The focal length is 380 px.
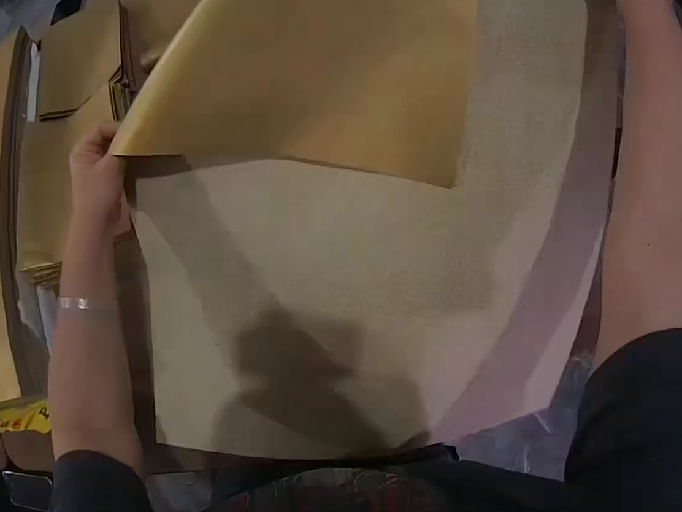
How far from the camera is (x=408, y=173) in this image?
0.925 ft

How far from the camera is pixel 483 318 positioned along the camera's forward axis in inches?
12.89

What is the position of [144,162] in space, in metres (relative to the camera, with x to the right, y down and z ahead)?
(-0.193, -0.091, 0.326)

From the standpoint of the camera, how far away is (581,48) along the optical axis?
232 mm

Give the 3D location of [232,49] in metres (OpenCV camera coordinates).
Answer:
(-0.079, -0.156, 0.246)

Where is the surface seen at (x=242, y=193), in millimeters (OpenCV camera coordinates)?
(-89, -57, 332)

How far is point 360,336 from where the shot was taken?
0.342 meters

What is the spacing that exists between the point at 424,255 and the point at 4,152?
57.5cm

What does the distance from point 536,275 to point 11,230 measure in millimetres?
624

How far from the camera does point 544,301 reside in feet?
1.090

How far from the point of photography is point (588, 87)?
9.80 inches

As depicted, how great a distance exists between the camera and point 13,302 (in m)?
0.331

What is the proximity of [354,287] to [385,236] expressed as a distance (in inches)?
2.16

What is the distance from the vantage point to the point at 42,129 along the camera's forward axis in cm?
42.6

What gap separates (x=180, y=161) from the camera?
0.325 meters
